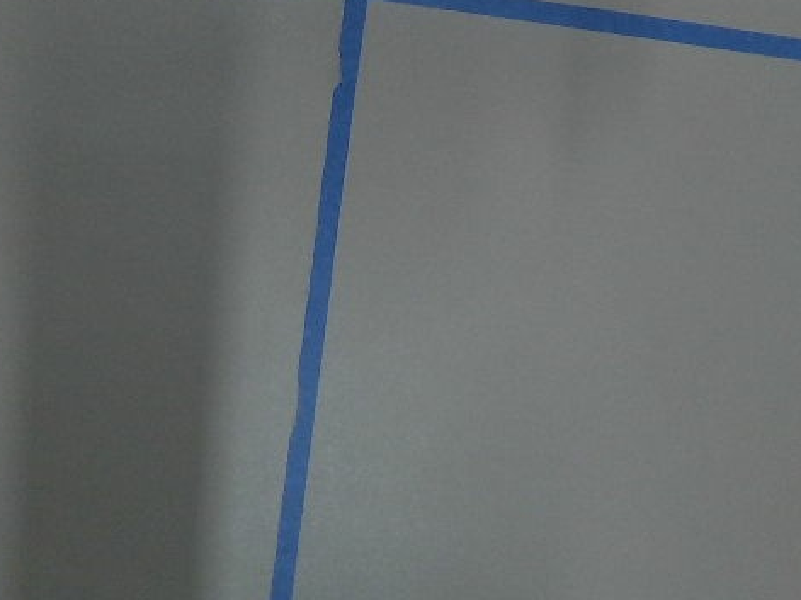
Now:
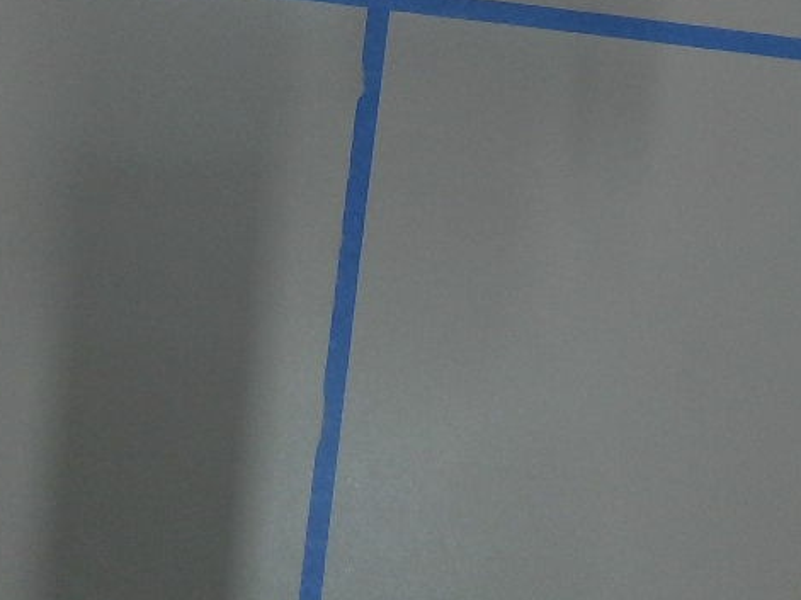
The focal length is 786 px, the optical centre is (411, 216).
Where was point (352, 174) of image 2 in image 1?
[328, 164]
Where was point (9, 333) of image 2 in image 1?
out of view
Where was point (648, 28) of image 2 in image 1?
[626, 21]
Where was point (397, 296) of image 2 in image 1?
[371, 286]
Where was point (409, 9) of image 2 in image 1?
out of view
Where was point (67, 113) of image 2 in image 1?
[37, 97]
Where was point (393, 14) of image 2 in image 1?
[371, 2]
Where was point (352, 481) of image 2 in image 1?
[326, 466]
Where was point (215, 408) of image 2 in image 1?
[189, 395]
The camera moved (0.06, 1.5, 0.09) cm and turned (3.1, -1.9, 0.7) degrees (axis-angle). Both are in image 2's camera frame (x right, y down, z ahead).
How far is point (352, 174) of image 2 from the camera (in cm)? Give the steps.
Match in image 1: (328, 164)
Lens distortion: small
With the camera's turn undone = (328, 164) rotated by (-3.1, 1.9, -0.7) degrees = (354, 208)
Disparity in y = 208 - 174 = 34 px
Pixels from centre = 208 - 216 = -8 px
Depth = (focal length · move down - pixels from centre · move ahead) / disparity = (786 · 1.5 - (-8) · 0.09) / 34 = (1179 - (-0.72)) / 34 = 1179.72 / 34 = 34.7 cm
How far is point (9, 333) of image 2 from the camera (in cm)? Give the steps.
Match in image 1: out of view, so can't triangulate
Depth ≈ 34.8 cm
